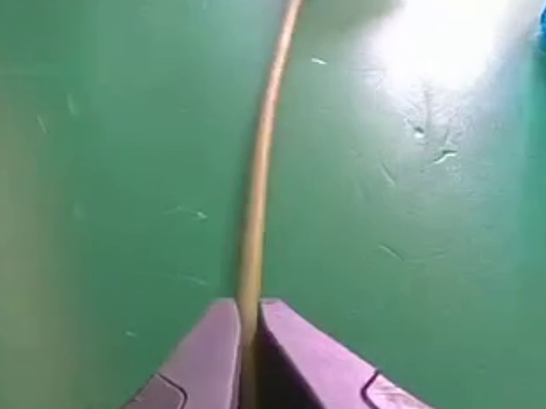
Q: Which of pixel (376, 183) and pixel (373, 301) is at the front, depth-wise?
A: pixel (373, 301)
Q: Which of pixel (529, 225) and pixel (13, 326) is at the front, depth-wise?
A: pixel (13, 326)
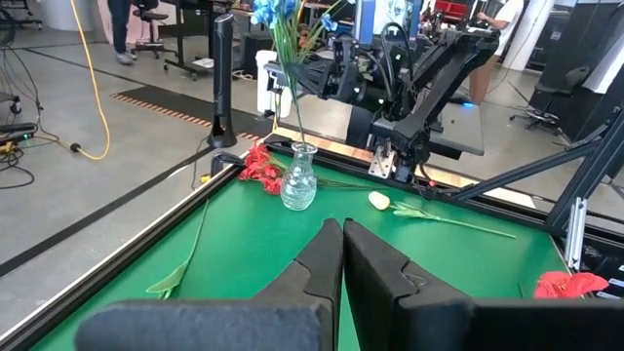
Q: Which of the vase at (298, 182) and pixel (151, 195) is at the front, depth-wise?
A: the vase at (298, 182)
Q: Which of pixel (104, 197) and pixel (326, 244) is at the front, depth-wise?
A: pixel (326, 244)
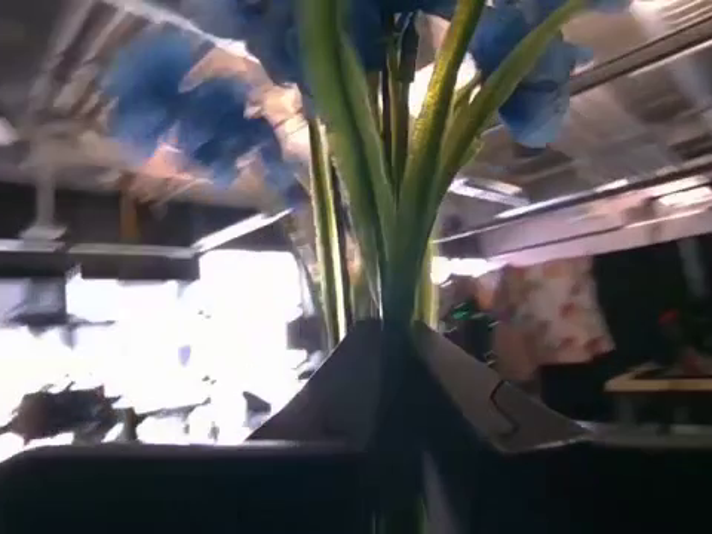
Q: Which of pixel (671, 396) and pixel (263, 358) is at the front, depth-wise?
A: pixel (671, 396)
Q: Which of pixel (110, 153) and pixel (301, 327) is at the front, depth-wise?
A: pixel (110, 153)
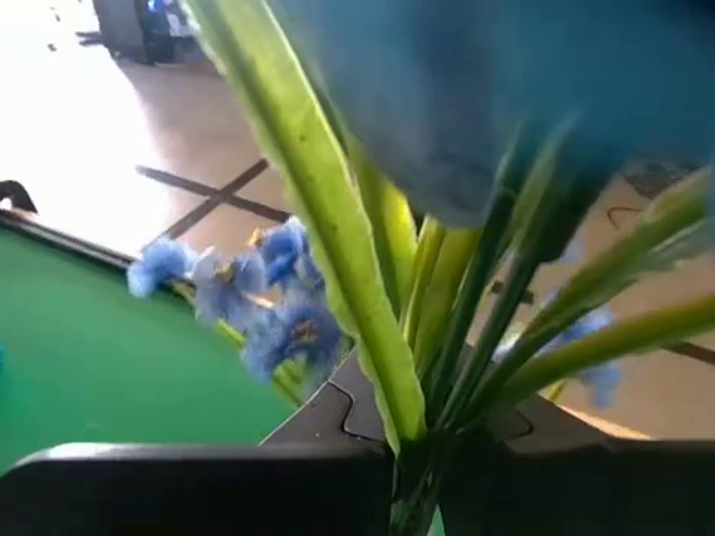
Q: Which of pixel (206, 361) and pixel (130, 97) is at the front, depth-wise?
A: pixel (206, 361)
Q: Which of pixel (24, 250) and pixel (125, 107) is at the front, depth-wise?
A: pixel (24, 250)
